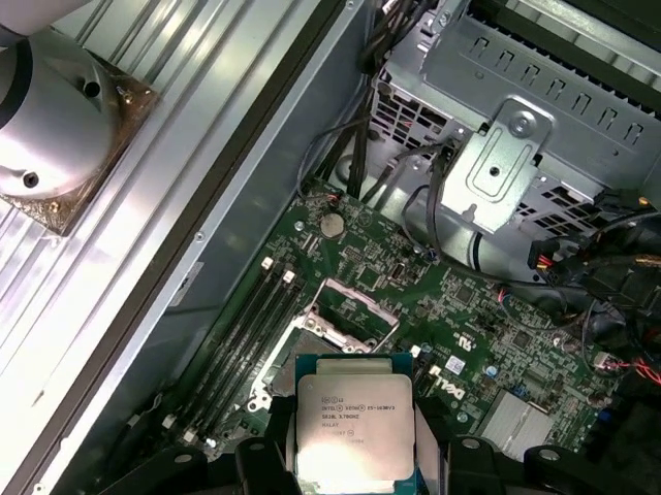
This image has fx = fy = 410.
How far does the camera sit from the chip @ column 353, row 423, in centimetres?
About 14.4 centimetres
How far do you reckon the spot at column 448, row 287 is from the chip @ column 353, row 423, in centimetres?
About 21.5 centimetres
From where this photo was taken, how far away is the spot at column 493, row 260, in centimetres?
About 35.0 centimetres
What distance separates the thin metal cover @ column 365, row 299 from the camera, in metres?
About 0.336 metres
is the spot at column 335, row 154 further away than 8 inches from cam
Yep
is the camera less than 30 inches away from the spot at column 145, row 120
Yep
